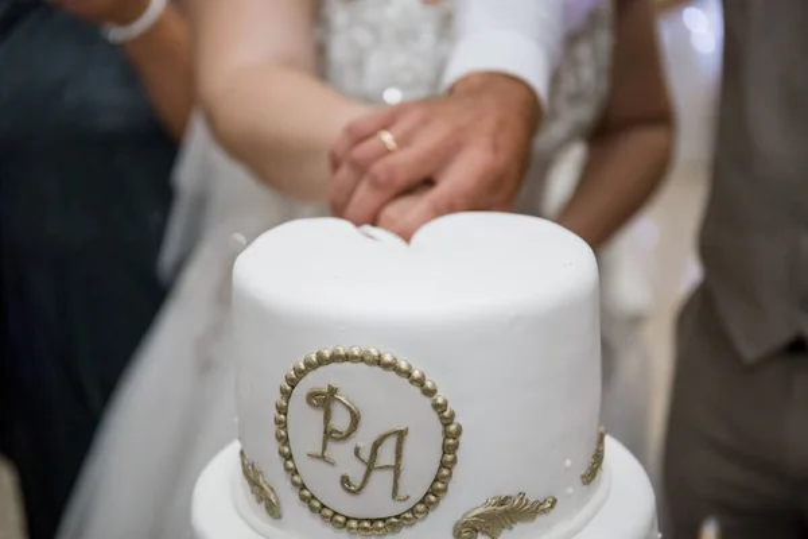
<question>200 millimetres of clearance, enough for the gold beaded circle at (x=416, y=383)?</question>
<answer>yes</answer>
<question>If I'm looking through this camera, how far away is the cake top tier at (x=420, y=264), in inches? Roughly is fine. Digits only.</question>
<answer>27</answer>
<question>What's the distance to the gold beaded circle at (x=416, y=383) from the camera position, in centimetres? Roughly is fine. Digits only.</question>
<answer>66</answer>
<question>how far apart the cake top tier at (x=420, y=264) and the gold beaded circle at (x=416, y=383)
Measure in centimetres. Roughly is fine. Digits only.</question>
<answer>6</answer>
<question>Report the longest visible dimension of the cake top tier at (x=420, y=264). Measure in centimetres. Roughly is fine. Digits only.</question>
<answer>17</answer>
